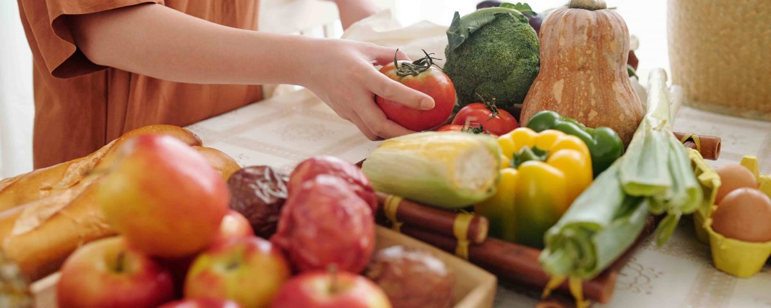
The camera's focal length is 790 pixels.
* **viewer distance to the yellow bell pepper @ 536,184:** 26.9 in
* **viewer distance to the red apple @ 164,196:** 21.2 in
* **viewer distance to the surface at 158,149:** 21.3 in
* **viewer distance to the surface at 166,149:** 21.5 in
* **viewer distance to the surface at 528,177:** 27.2 in
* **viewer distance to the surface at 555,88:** 37.3 in
